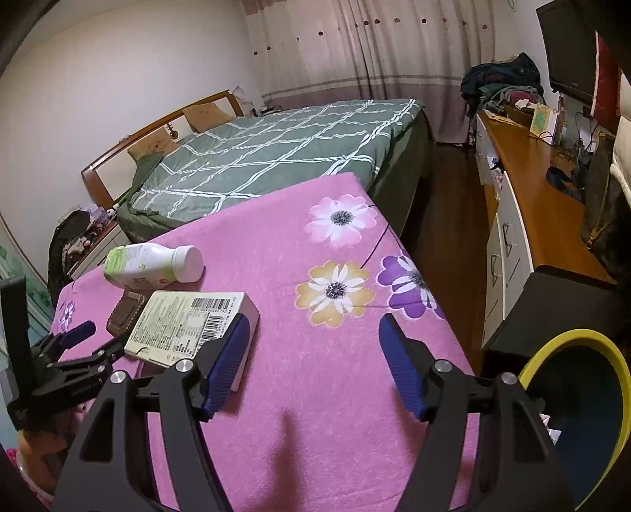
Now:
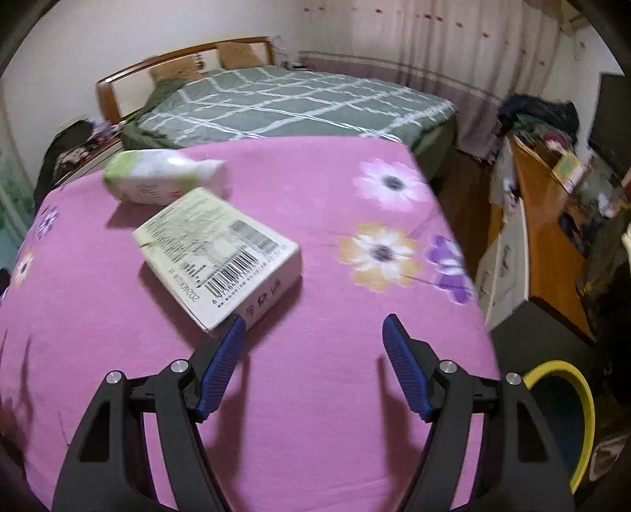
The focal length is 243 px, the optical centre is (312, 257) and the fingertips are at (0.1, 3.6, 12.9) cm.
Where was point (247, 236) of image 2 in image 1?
[207, 305]
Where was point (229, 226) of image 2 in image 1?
[191, 306]
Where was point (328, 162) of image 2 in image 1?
[281, 217]
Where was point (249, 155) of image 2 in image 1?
[216, 230]
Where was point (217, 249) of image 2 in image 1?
[190, 325]
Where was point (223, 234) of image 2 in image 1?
[189, 313]
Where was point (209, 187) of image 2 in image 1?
[185, 270]
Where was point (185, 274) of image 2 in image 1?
[179, 353]
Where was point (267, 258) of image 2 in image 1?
[228, 312]
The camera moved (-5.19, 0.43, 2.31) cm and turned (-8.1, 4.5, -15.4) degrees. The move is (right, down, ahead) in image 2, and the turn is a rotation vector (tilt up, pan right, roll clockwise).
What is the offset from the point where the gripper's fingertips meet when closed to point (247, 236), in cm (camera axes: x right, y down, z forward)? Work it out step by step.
In image 1: (207, 305)
Lens distortion: too large to triangulate
Estimated depth ≈ 14.5 cm
Right of the camera = (x − centre x) × depth / focal length = (247 − 312) × 14.5 / 243 = -3.9 cm
Down from the camera = (y − centre y) × depth / focal length = (236 − 257) × 14.5 / 243 = -1.3 cm
From the fingertips = (right, down, depth) − fingertips = (-3.9, -1.3, 14.5) − (0.1, 3.6, 12.9) = (-4.0, -4.9, 1.6) cm
Between the fingers? no
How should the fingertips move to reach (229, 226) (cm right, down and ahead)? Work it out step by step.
In image 1: (191, 306)
Lens distortion: too large to triangulate
Estimated depth ≈ 15.0 cm
Right of the camera ≈ -5.4 cm
Down from the camera ≈ -2.0 cm
From the fingertips = (right, down, depth) − fingertips = (-5.4, -2.0, 15.0) − (0.1, 3.6, 12.9) = (-5.5, -5.6, 2.1) cm
Between the fingers? no
